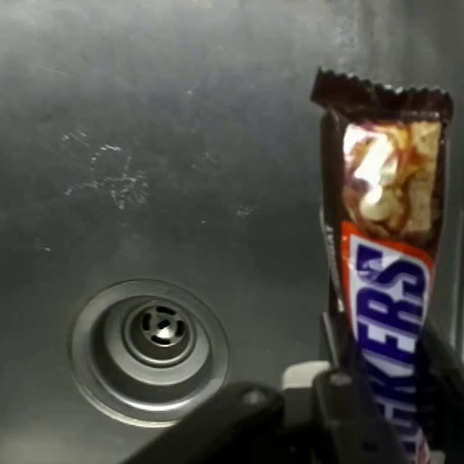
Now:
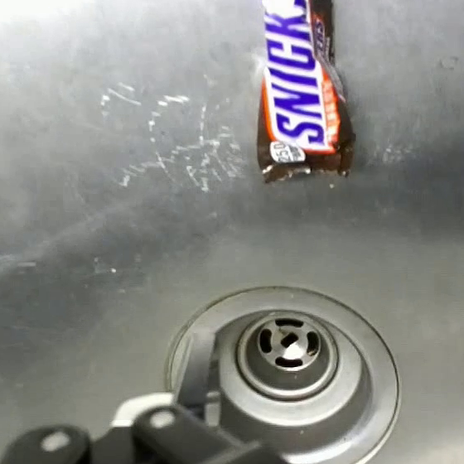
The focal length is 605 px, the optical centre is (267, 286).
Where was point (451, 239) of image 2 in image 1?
[273, 270]
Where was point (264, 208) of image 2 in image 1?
[158, 227]
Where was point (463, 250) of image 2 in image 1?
[280, 278]
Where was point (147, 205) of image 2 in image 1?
[80, 210]
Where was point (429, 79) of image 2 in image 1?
[270, 170]
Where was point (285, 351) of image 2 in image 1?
[159, 331]
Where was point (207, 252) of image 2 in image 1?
[114, 249]
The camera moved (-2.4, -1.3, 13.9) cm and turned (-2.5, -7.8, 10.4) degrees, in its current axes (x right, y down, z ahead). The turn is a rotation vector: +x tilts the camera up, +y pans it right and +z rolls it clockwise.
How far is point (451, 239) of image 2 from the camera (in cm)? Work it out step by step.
Same point in image 1: (273, 270)
Lens distortion: small
Without the rotation = (273, 270) rotated by (2.5, 7.8, -10.4) degrees = (350, 235)
Parallax in x = 350 − 451 = -101 px
Pixels from centre = 350 − 267 = 83 px
Depth = (focal length × move right − pixels from centre × move ahead) ÷ parallax = (605 × (-2.4) − 83 × 13.9) ÷ (-101) = (-1452 − 1153.7) ÷ (-101) = -2605.7 ÷ (-101) = 25.8 cm
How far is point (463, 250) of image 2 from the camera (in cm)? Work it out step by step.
Same point in image 1: (280, 278)
Lens distortion: small
Without the rotation = (280, 278) rotated by (2.5, 7.8, -10.4) degrees = (359, 242)
Parallax in x = 359 − 463 = -104 px
Pixels from centre = 359 − 267 = 92 px
Depth = (focal length × move right − pixels from centre × move ahead) ÷ parallax = (605 × (-2.4) − 92 × 13.9) ÷ (-104) = (-1452 − 1278.8) ÷ (-104) = -2730.8 ÷ (-104) = 26.3 cm
